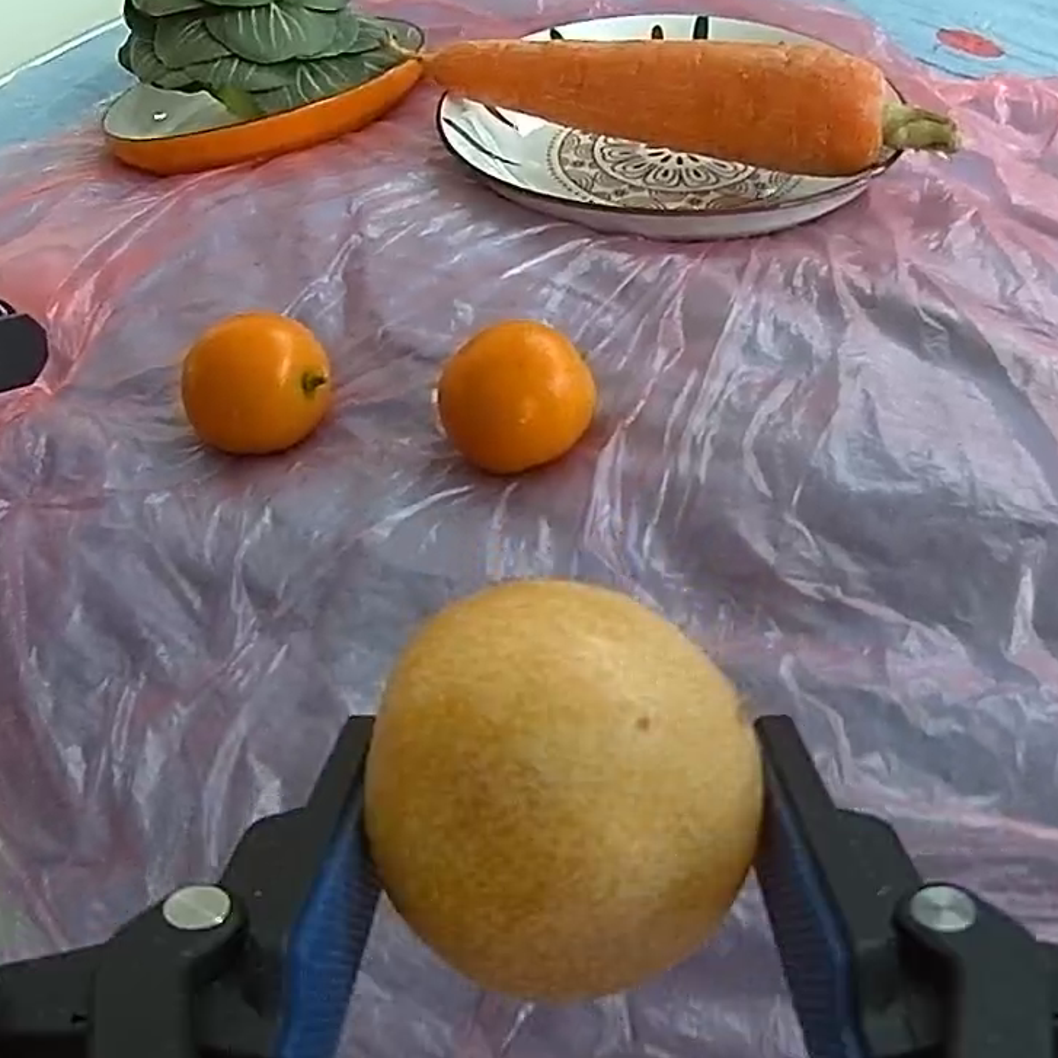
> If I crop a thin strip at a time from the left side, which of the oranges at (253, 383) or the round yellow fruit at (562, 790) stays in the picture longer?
The round yellow fruit
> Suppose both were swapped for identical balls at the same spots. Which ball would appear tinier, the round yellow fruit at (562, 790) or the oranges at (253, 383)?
The oranges
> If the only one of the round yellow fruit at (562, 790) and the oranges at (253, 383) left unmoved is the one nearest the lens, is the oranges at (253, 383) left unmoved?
No
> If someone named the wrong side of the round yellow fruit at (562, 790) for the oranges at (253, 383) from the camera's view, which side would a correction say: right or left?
Left
